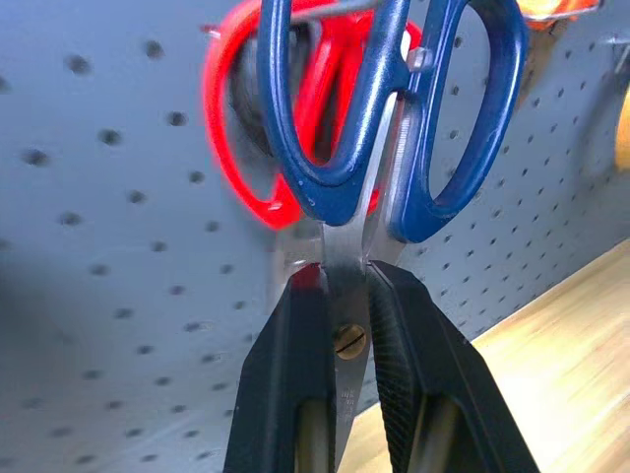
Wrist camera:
Distance, the spot at pixel (310, 209) to the spot at pixel (269, 331)? Give it in millimetres. A rough figure will do. Use a full sentence.

Measured point to point, the spot at pixel (310, 209) and the spot at pixel (269, 331) are 29 millimeters apart.

I wonder if the spot at pixel (269, 331) is further away from the camera than the spot at pixel (570, 195).

Nope

Tell me the distance from the camera to the spot at pixel (10, 295). Give it in millimetres. A rough figure will do. Use a full sentence.

The spot at pixel (10, 295) appears at a camera distance of 150 millimeters.

